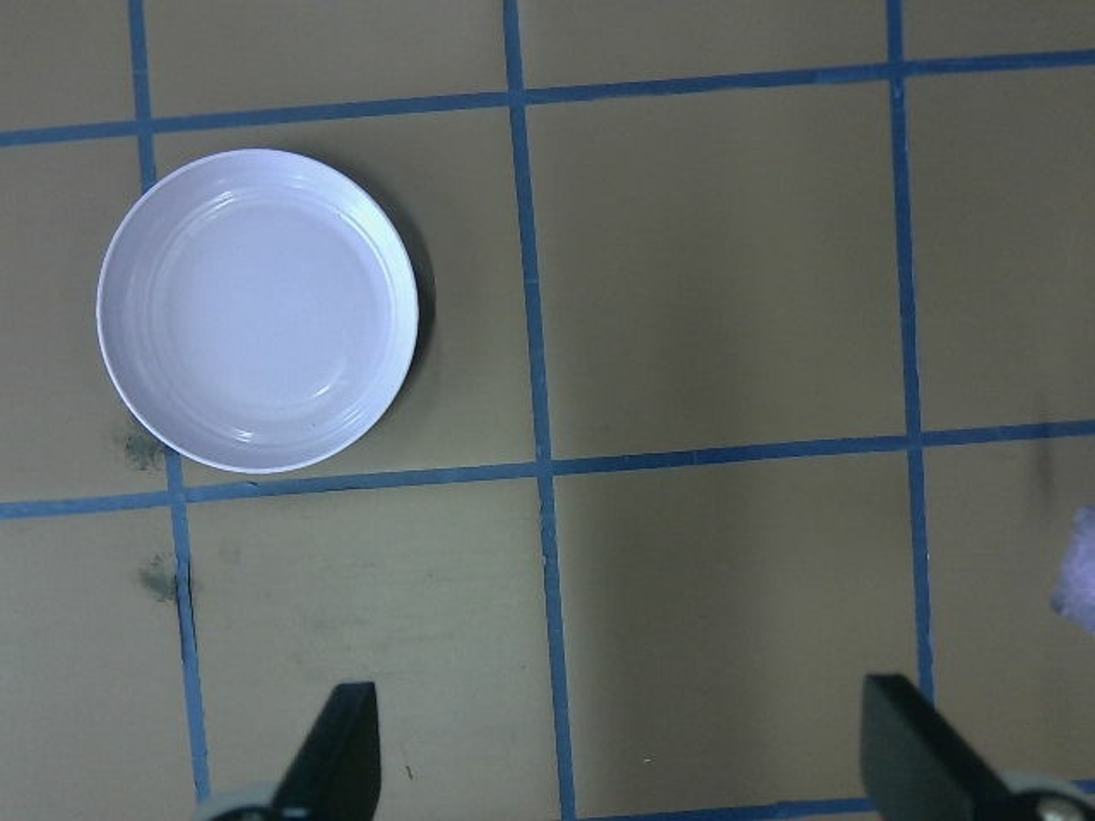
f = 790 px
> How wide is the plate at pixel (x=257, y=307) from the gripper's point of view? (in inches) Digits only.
7.8
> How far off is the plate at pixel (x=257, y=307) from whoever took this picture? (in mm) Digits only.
507
